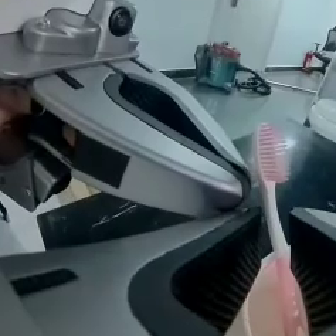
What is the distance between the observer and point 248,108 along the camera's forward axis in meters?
1.875

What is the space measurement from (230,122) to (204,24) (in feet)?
3.704

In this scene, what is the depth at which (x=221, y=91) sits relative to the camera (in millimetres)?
2094

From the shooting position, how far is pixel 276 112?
1.838 m

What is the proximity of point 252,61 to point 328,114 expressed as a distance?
2.101 meters

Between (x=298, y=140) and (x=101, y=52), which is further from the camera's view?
(x=298, y=140)

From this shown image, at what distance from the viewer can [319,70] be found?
3216mm

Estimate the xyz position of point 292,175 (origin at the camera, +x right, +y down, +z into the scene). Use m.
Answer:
(0.194, 0.020, 0.310)

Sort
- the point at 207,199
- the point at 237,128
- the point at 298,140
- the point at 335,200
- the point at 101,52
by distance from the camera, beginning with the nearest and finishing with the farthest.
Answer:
the point at 207,199, the point at 101,52, the point at 335,200, the point at 298,140, the point at 237,128

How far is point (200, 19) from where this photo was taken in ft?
6.075

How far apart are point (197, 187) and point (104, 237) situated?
191 millimetres

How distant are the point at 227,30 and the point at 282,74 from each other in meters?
1.473

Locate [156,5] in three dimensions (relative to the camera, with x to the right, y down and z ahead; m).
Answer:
(-0.227, -1.358, 1.619)

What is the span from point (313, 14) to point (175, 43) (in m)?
2.685

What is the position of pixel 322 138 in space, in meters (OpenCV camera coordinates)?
(0.327, -0.051, 0.378)

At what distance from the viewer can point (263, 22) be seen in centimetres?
212.6

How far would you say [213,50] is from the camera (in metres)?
1.875

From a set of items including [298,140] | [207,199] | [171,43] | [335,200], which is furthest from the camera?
[171,43]

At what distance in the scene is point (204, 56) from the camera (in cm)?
195.7

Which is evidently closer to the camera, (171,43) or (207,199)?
(207,199)

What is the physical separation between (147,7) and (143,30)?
0.200 m

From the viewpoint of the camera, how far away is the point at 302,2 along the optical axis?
2.109 m
